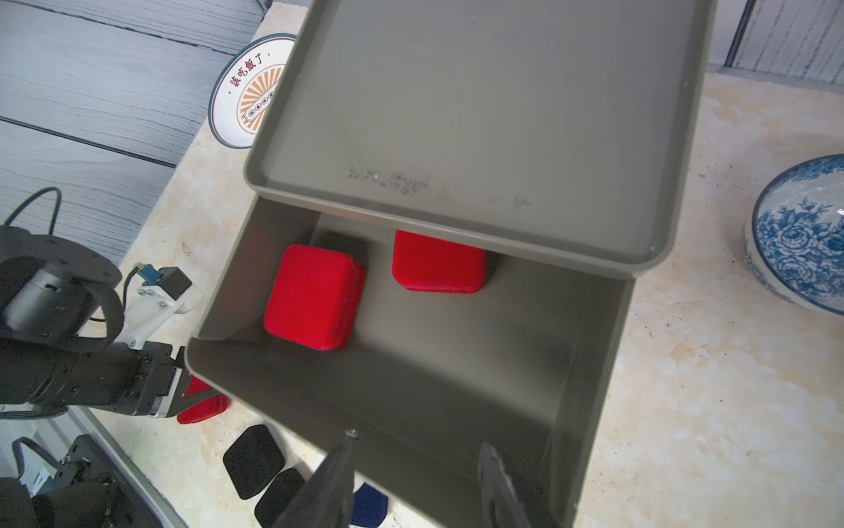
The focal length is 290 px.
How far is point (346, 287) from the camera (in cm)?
18.1
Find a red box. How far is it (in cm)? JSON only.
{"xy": [318, 288], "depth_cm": 18.1}
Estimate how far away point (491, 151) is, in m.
0.133
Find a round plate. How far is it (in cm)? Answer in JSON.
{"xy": [241, 96], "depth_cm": 49.6}
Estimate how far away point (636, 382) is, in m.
0.273
